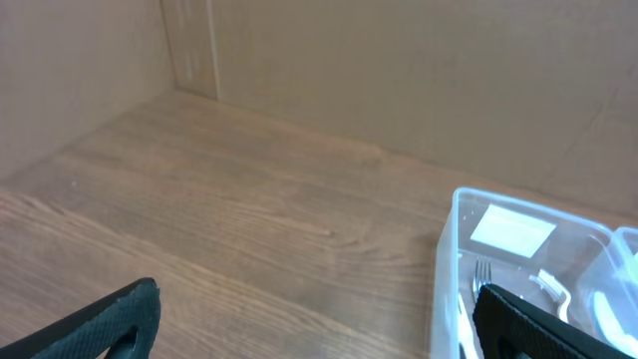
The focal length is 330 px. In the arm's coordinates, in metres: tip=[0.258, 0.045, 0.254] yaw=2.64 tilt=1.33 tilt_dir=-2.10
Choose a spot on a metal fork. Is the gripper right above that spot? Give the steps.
Metal fork: at (483, 265)
Going straight down, the gripper lands: below the image
Offset right in the image ≈ 0.256 m
Offset up in the image ≈ 0.212 m
Image right, in the arm's axes = (cos(yaw), sin(yaw)) = (cos(2.64), sin(2.64)) = (-0.877, 0.481)
Image up, in the arm's axes = (-sin(yaw), cos(yaw)) = (-0.481, -0.877)
Move = offset right * image right + offset up * image up = 0.256 * (-0.877, 0.481) + 0.212 * (-0.481, -0.877) = (-0.326, -0.063) m
New position = tip + move = (0.258, 0.045) + (-0.326, -0.063) = (-0.068, -0.018) m
Distance to move = sqrt((-0.326)^2 + (-0.063)^2) = 0.332 m
Lined up (within 0.02 m)? 0.332 >= 0.02, so no
